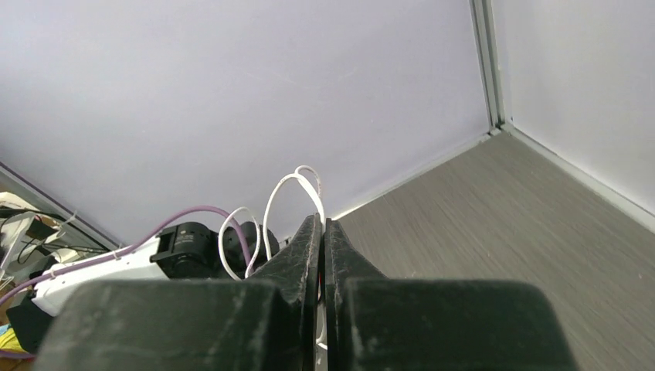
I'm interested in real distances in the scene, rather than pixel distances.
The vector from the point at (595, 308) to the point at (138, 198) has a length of 0.917m.
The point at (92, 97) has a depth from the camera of 0.641m.
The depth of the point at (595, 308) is 0.498m.
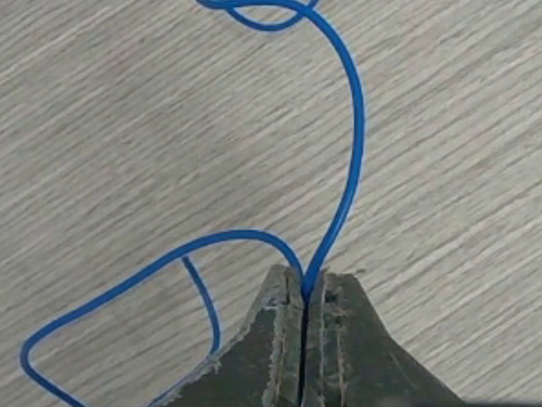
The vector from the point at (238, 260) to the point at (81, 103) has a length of 0.066m.
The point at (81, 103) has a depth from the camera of 0.239m.
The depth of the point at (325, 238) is 0.229m.
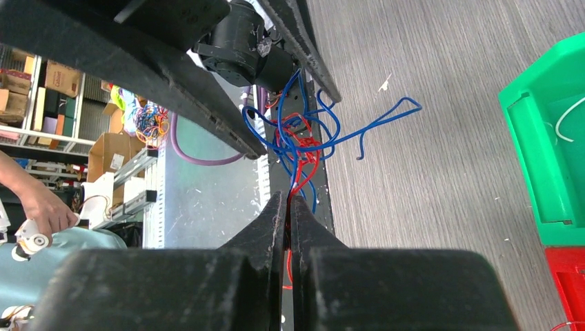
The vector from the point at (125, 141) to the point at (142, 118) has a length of 1.980m.
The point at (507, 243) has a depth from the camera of 0.247m.
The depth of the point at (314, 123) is 0.411m.
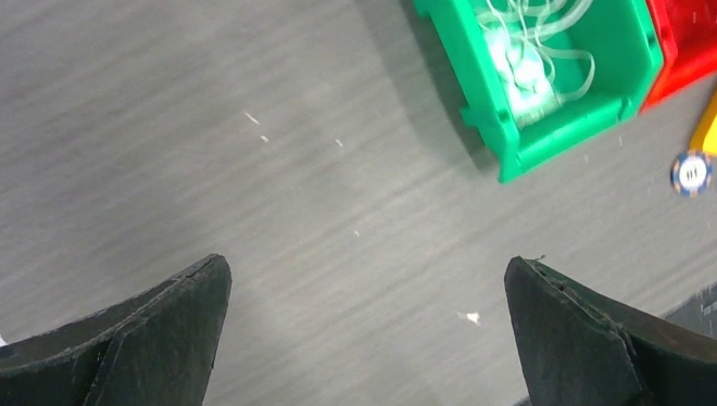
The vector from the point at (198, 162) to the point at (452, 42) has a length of 0.208m.
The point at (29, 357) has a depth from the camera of 0.070m.
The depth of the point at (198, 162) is 0.356m.
